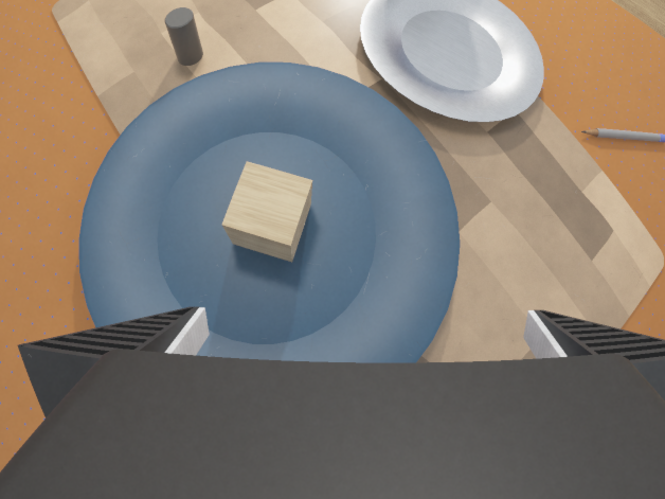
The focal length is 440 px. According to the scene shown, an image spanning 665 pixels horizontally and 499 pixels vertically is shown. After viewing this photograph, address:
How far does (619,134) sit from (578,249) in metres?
0.131

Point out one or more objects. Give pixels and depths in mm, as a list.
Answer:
- cube (268, 211): 244 mm
- plate (348, 244): 285 mm
- cylinder (184, 36): 283 mm
- pen (626, 135): 329 mm

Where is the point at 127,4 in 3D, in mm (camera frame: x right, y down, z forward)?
(-195, -227, 332)

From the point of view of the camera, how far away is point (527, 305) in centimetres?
28.7

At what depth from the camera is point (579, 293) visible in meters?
0.292

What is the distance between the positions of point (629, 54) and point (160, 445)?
0.533 metres

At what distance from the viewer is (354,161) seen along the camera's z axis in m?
0.298

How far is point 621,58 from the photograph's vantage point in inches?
14.38

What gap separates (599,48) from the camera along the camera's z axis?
0.365 m

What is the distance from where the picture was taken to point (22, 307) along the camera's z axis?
263 mm

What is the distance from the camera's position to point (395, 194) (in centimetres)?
29.0

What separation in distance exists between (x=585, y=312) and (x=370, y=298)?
16.8cm

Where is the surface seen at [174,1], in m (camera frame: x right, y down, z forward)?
(-0.147, -0.224, 0.335)

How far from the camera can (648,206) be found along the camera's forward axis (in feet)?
1.051

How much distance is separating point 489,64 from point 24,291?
415 millimetres
